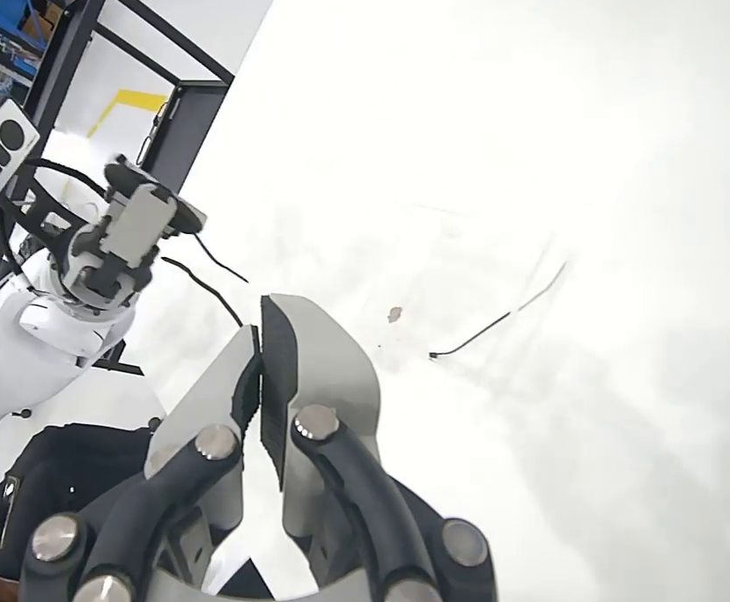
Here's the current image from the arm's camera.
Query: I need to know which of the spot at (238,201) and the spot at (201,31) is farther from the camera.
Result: the spot at (201,31)
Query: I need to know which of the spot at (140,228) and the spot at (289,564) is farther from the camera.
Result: the spot at (289,564)
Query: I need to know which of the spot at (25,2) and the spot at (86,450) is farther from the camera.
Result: the spot at (25,2)
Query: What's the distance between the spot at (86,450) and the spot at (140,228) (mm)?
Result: 889 mm
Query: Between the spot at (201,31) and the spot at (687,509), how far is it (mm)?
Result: 3174 mm
